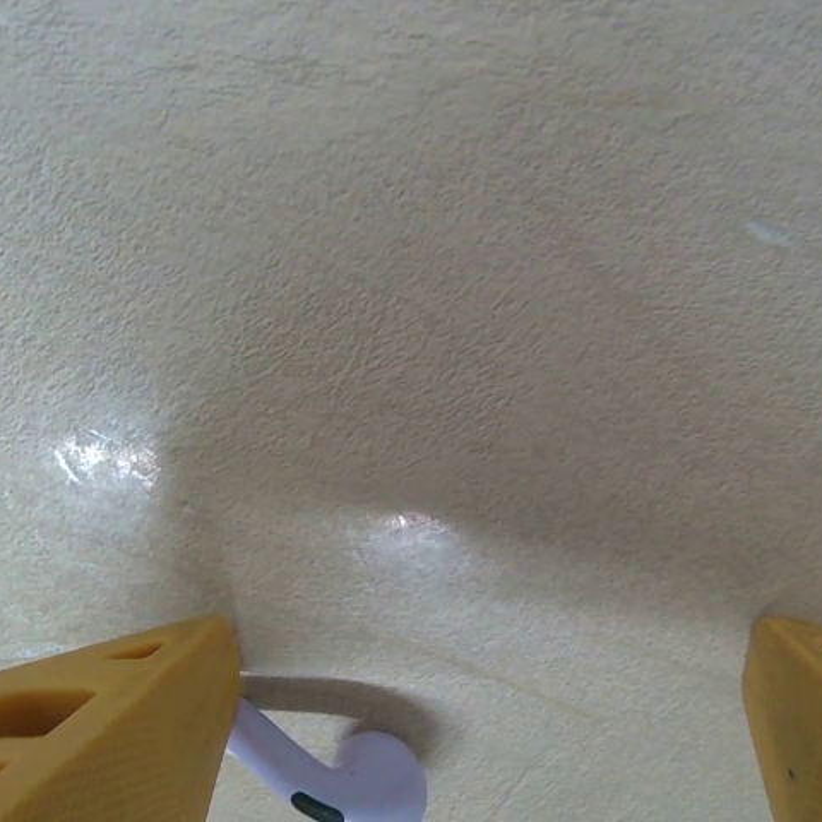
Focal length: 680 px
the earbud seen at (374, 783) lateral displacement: left: 1.6 centimetres
